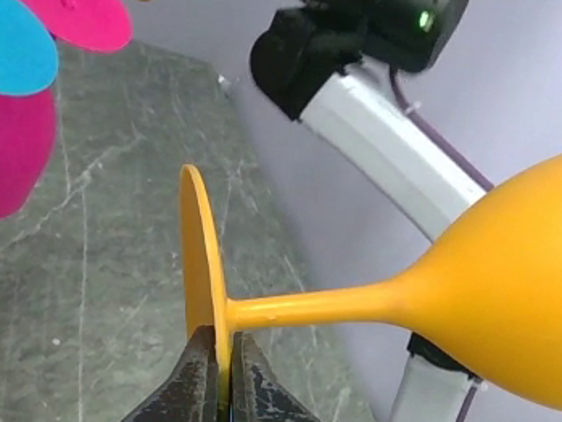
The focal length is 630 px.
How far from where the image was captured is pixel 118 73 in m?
0.935

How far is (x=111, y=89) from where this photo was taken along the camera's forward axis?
903 mm

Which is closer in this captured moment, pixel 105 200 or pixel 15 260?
pixel 15 260

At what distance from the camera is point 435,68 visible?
3.124 ft

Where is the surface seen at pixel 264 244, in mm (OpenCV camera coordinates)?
(-26, 51, 969)

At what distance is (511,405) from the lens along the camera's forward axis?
86.1cm

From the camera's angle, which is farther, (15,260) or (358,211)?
(358,211)

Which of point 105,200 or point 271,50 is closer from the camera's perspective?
point 271,50

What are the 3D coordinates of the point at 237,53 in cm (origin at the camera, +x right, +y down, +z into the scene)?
(-7.9, -27.8, 114.9)

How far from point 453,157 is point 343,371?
0.517 meters

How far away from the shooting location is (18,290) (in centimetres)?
61.1

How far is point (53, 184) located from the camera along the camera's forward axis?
724 millimetres

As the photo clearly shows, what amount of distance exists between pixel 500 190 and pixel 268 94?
1.162ft

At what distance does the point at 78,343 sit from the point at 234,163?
1.559ft

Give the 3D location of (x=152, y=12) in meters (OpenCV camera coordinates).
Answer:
(-0.197, -0.301, 0.975)

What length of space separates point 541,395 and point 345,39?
367 millimetres

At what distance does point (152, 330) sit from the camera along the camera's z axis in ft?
2.327

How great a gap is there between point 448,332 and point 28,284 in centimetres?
55.5

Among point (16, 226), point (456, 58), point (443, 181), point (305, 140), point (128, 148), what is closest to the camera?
point (443, 181)

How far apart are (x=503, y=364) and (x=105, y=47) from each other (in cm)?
27.4

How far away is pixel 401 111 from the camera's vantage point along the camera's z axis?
19.97 inches

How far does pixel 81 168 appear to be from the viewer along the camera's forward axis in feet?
2.529

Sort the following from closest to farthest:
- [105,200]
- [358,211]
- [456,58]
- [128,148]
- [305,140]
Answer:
[105,200] < [128,148] < [456,58] < [358,211] < [305,140]
